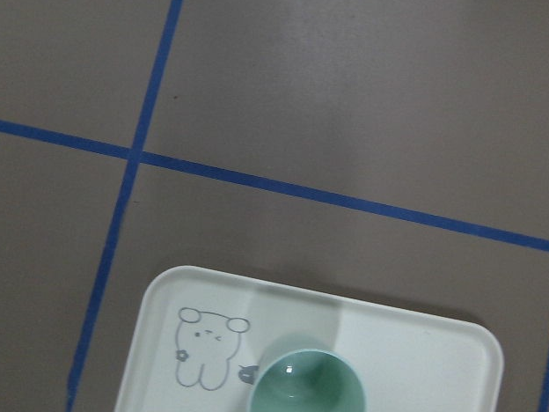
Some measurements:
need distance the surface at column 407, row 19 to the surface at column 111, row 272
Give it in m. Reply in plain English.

approx 0.346 m

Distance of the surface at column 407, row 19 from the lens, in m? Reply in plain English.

0.372 m, roughly.

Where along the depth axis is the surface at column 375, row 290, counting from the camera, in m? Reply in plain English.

It's roughly 0.357 m from the lens.

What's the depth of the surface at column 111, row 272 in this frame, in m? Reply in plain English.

That's 0.341 m.

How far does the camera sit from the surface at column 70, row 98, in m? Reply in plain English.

Depth: 0.346 m.

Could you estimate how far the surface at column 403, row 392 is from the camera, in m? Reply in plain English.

0.350 m or so.

